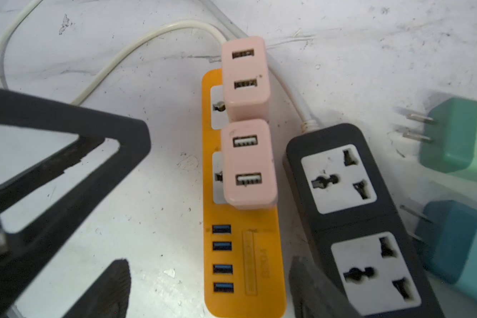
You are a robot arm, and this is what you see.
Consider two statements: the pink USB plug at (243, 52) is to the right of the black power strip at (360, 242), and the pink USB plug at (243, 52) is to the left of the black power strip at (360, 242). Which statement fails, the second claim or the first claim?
the first claim
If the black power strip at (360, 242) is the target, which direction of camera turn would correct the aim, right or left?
right
